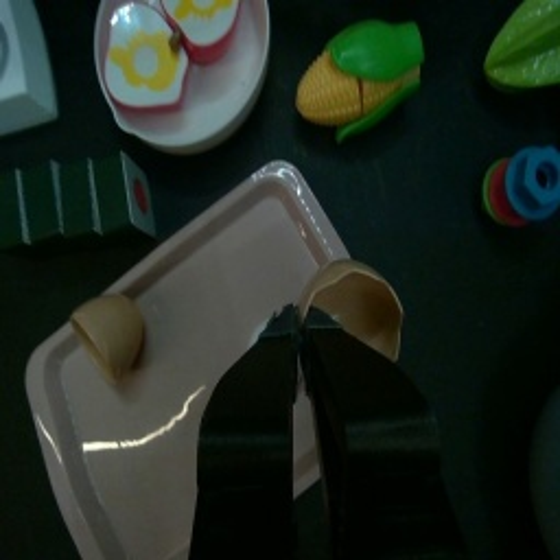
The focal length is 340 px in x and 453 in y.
Say the depth of the point at (532, 64). (Unit: cm) Roughly is fine. 26
How far does the camera sit from the point at (51, 42)? (Unit: cm) Roughly is fine. 32
Give me the direct distance from the point at (53, 36) to the point at (532, 64). (Unit: cm) Roughly is fine. 41
what is distance of the point at (53, 36) to the camera
(Unit: cm) Roughly is fine. 32
